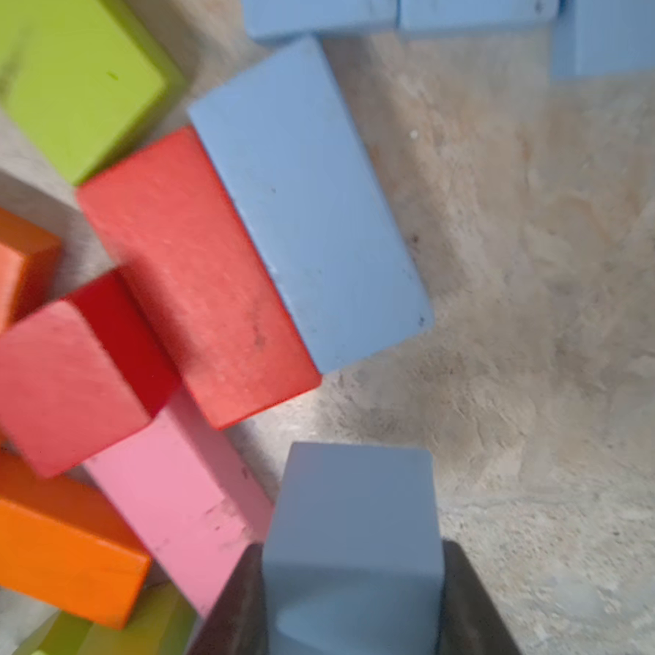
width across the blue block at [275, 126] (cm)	2.9
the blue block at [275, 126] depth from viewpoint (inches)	3.9
